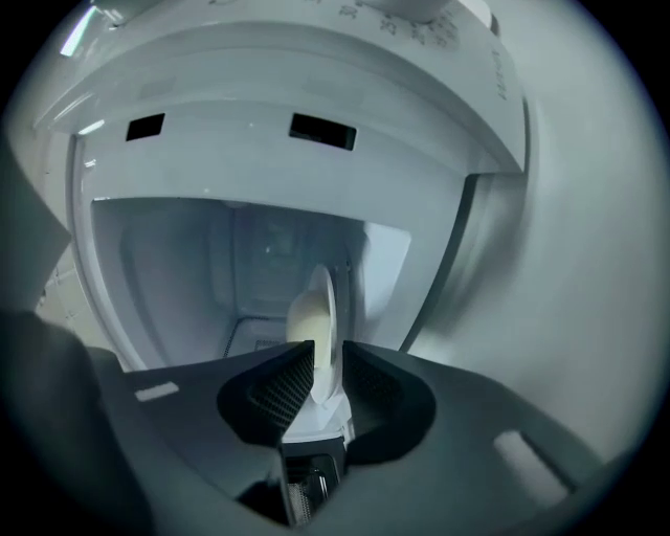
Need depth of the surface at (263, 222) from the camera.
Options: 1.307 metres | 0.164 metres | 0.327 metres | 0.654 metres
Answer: 0.327 metres
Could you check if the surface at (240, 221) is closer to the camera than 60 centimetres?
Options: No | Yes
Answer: Yes
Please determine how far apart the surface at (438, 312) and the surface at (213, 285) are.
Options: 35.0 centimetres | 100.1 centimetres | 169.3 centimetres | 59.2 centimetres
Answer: 35.0 centimetres
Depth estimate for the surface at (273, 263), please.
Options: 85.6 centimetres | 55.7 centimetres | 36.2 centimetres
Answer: 36.2 centimetres
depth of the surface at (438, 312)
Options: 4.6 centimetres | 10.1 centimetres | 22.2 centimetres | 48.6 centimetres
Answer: 10.1 centimetres
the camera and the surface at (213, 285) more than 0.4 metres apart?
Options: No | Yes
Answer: No
